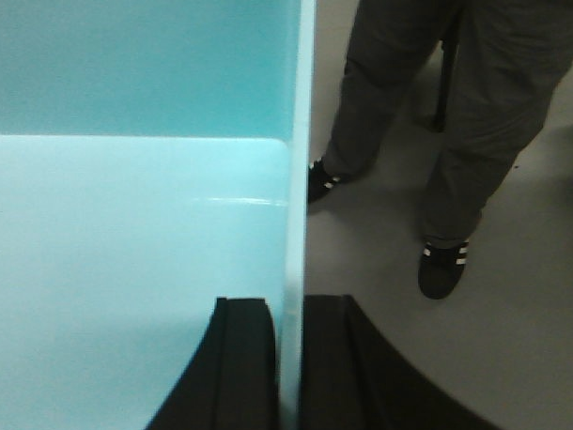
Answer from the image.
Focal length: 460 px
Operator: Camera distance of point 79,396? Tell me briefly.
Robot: Its depth is about 0.6 ft.
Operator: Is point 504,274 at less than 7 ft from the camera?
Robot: yes
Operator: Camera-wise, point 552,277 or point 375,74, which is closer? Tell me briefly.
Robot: Point 375,74 is nearer the lens.
